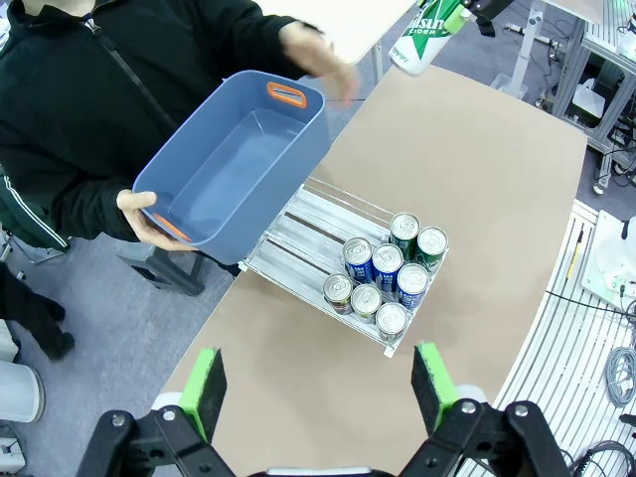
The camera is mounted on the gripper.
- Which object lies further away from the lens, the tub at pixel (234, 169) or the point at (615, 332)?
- Looks like the point at (615, 332).
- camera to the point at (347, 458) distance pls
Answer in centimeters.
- 59.5 cm or so.
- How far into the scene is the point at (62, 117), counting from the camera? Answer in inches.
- Depth: 18.5 in.
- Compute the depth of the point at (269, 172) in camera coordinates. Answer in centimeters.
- Around 45.8 cm.
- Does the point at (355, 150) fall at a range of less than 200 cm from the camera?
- Yes
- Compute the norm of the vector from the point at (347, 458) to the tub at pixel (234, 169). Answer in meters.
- ~0.572 m
